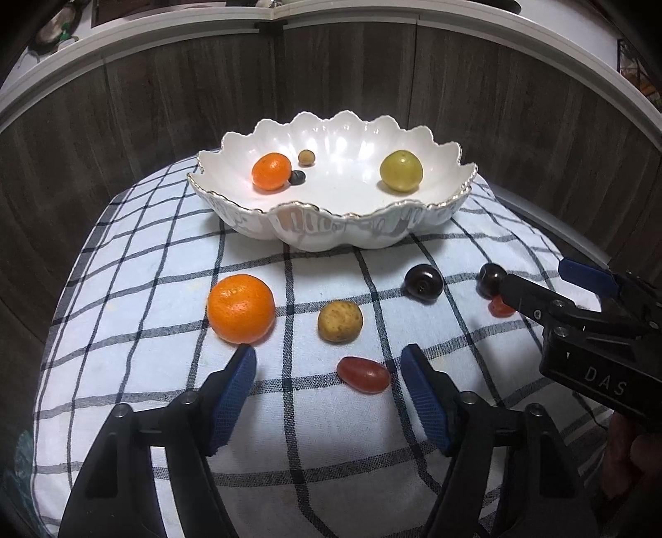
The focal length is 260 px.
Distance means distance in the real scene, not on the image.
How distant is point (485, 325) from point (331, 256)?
134mm

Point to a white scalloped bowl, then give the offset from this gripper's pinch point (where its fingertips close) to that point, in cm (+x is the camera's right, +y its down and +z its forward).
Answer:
(356, 231), offset (1.8, -6.5, 2.6)

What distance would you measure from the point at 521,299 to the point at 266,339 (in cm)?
15.5

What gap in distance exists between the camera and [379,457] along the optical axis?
10.7 centimetres

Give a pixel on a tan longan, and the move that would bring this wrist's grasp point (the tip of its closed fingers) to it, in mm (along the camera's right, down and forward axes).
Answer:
(340, 320), offset (8, -12, 14)

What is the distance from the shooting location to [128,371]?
0.132 meters

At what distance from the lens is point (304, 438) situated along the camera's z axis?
4.54 inches

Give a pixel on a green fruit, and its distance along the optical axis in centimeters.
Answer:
(401, 171), 24.0 centimeters

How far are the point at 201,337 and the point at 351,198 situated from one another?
19.7 cm

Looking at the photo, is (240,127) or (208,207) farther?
(240,127)

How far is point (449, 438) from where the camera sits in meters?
0.061

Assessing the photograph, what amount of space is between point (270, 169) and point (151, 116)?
0.362 meters

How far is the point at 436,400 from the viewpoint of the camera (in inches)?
2.96

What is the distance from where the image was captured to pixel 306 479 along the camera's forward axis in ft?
0.324

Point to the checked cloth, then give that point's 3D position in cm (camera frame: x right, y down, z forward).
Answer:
(136, 339), at (-14.5, 4.4, 15.0)

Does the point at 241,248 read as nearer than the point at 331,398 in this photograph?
No

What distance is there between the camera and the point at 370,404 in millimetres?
128

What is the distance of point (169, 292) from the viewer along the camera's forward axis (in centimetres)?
18.2

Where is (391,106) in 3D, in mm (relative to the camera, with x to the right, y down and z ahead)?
(139, -377, 445)

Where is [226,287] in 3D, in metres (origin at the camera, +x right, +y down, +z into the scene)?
(-0.060, 0.004, 0.144)

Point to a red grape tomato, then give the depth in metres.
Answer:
[363,374], 0.129 metres
